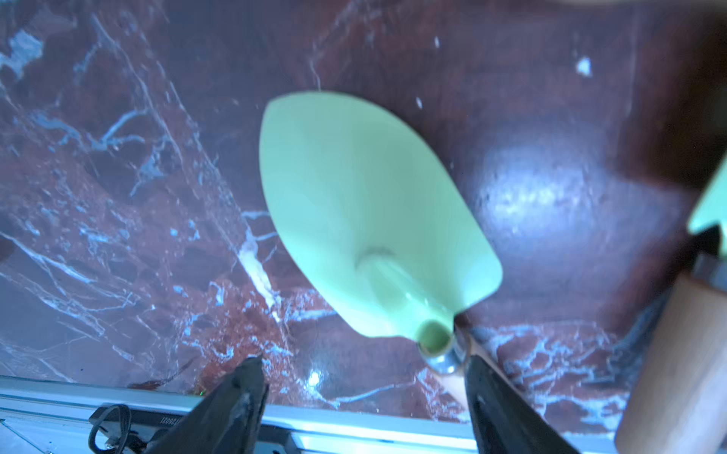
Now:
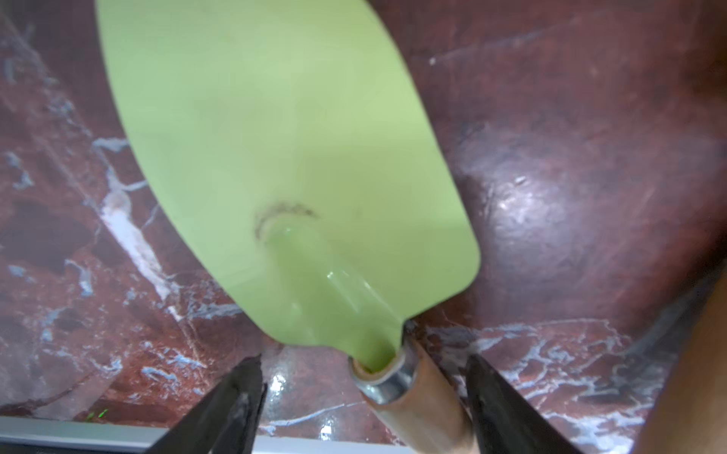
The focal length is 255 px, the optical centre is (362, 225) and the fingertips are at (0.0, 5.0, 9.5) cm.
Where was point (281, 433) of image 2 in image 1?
[343, 408]
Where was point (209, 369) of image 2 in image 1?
[295, 357]
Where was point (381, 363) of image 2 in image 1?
[439, 345]
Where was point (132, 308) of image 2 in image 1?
[247, 313]
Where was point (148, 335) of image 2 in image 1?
[255, 331]
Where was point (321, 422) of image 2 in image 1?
[376, 399]
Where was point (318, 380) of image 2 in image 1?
[375, 366]
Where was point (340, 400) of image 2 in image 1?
[391, 381]
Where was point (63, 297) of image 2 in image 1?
[203, 306]
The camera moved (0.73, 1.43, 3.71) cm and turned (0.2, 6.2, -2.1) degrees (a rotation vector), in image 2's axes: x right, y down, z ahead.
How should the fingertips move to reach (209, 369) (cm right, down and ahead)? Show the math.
Same point in image 1: (295, 357)
Lens distortion: small
Without the rotation = (295, 357) rotated by (-0.2, -6.2, 2.1) degrees = (259, 360)
Disparity in x = 259 - 209 = 50 px
Pixels from centre = 259 - 362 = -103 px
Depth = (focal length · move right - pixels from centre · move ahead) / disparity = (255 · 0.73 - (-103) · 3.71) / 50 = (186.15 - (-382.13)) / 50 = 568.28 / 50 = 11.4 cm
Right of the camera ≈ -6.8 cm
Down from the camera ≈ 6.0 cm
From the fingertips = (right, down, depth) - fingertips = (-6.8, 6.0, 11.4) - (0.0, 5.0, 9.5) = (-6.8, 1.0, 1.9) cm
Between the fingers? no
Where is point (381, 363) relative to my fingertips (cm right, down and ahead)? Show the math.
Same point in image 1: (439, 345)
Lens distortion: small, but non-square pixels can throw off triangulation
Depth ≈ 8.3 cm
Right of the camera ≈ 0.6 cm
Down from the camera ≈ 4.2 cm
From the fingertips = (right, down, depth) - fingertips = (0.6, 4.2, 8.3) - (0.0, 5.0, 9.5) = (0.6, -0.8, -1.2) cm
Between the fingers? maybe
